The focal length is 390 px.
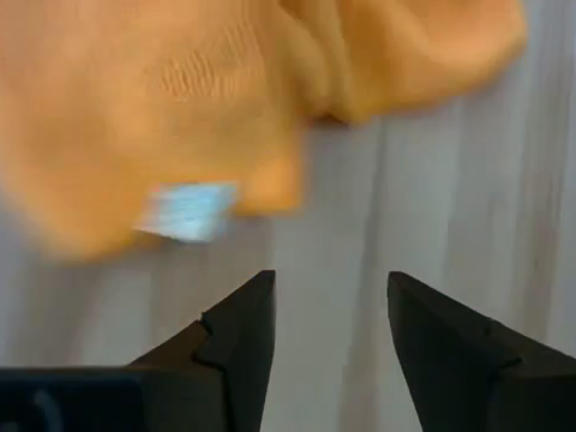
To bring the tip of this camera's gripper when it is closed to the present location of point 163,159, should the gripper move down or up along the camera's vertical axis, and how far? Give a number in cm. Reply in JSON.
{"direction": "up", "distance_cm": 4.0}

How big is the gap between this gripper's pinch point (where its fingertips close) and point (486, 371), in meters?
0.054

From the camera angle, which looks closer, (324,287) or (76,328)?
(76,328)

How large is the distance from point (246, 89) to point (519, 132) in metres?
0.162

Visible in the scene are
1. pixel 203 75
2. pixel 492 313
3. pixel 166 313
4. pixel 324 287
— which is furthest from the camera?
pixel 492 313

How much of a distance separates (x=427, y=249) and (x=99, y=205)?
5.79 inches

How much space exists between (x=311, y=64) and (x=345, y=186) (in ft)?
0.182

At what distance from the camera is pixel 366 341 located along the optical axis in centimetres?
18.0

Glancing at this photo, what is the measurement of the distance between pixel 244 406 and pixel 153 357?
2.0 cm

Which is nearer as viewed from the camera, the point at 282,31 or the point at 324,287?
the point at 282,31

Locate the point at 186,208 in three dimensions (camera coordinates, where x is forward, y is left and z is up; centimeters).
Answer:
(13.6, 3.5, 0.3)

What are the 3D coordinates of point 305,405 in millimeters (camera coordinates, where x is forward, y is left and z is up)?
(170, -8, -83)

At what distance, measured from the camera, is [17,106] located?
0.400ft

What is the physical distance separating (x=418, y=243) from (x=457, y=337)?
0.127 metres

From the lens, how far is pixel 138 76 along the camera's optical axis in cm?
12.6

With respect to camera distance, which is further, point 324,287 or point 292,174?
point 324,287

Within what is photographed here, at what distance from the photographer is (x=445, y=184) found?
195 millimetres

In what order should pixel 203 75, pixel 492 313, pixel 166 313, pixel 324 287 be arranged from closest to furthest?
pixel 203 75
pixel 166 313
pixel 324 287
pixel 492 313

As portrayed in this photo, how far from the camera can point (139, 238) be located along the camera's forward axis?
0.448ft

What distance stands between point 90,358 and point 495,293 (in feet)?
0.639

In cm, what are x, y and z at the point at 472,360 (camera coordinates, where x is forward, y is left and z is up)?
(6.3, -3.0, -2.4)

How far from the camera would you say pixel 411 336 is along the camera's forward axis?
88 mm

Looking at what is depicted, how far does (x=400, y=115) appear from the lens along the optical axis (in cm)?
18.7

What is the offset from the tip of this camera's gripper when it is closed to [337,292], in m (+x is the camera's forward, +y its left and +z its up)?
(0.066, -0.010, -0.014)

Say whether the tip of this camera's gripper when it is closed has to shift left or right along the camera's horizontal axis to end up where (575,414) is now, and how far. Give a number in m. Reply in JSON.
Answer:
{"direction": "right", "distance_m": 0.020}

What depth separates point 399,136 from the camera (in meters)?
0.187

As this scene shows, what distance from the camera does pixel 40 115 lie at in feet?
0.405
